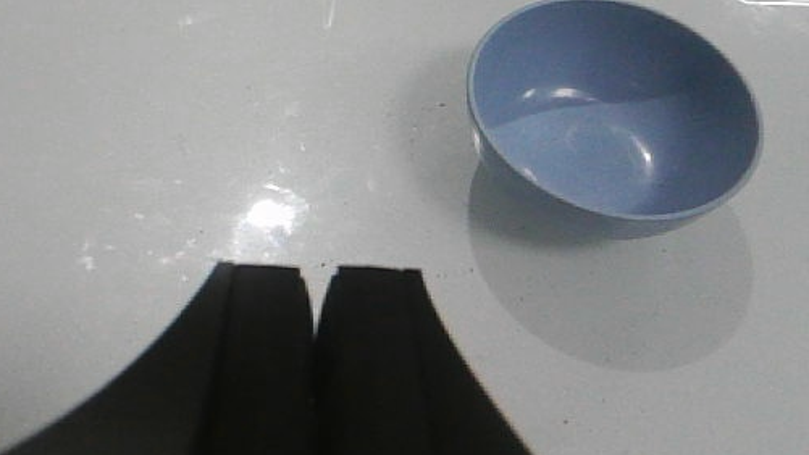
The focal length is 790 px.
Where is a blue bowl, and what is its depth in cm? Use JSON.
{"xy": [606, 107], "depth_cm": 43.6}
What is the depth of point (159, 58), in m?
0.464
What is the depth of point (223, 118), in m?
0.438
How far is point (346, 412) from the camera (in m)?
0.082
